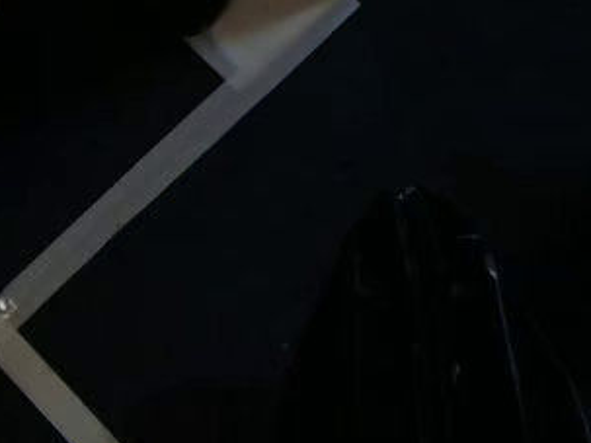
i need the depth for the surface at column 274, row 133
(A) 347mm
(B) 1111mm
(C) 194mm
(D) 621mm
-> D
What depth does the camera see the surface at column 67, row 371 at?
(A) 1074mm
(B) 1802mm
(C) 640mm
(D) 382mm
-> C
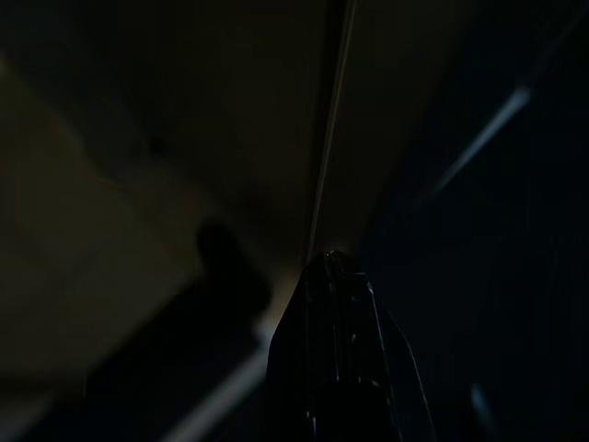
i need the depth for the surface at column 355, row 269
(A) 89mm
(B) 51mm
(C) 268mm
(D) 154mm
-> A
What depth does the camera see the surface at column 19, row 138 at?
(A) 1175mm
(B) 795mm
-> B
